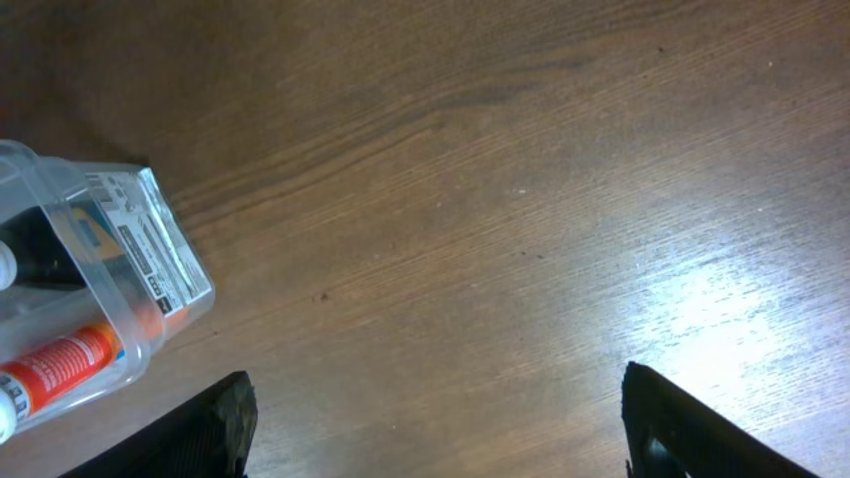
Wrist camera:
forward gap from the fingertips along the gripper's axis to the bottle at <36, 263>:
5.1 in
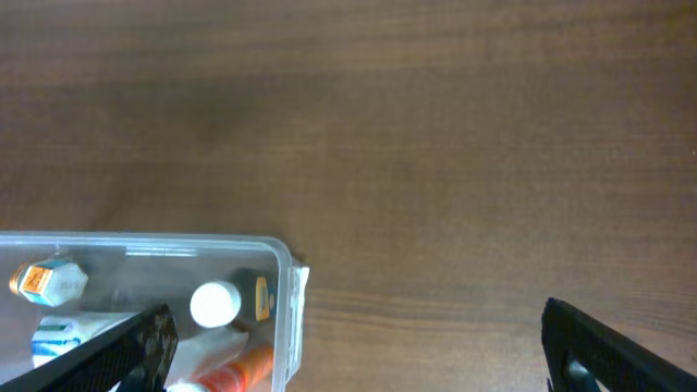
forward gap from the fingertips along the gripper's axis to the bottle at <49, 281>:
8.0 in
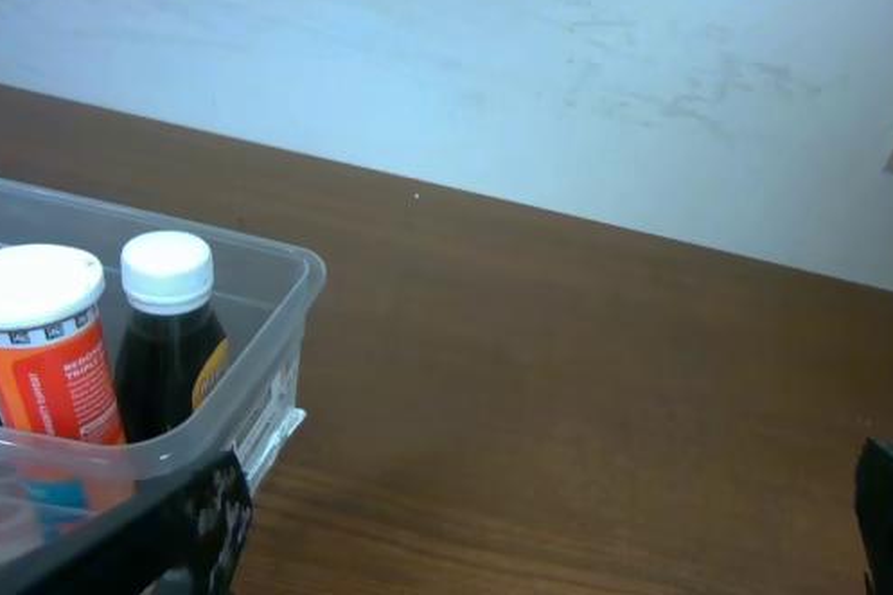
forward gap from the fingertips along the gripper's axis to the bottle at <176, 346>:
4.7 in
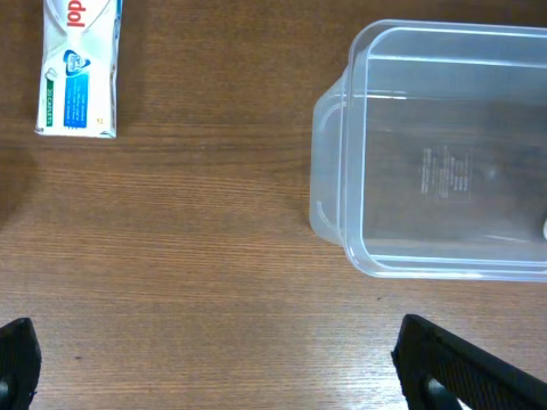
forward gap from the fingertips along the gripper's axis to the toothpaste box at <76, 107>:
6.8 in
